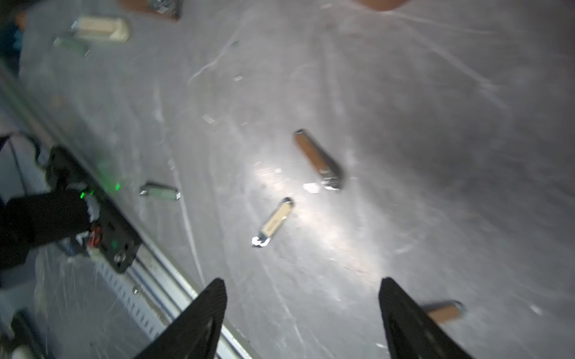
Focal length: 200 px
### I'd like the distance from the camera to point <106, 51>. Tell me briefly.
The depth of point <106, 51> is 25.1 cm.

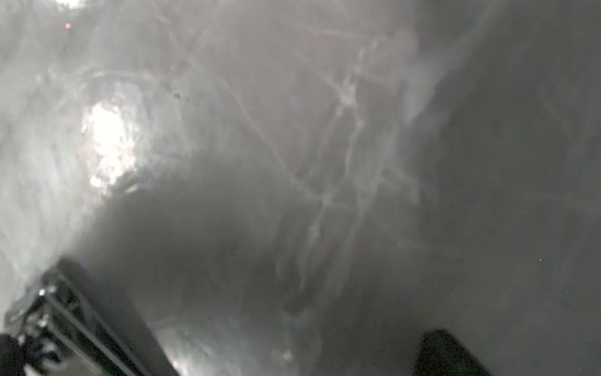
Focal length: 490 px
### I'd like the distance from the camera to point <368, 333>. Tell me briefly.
The depth of point <368, 333> is 10.9 cm.

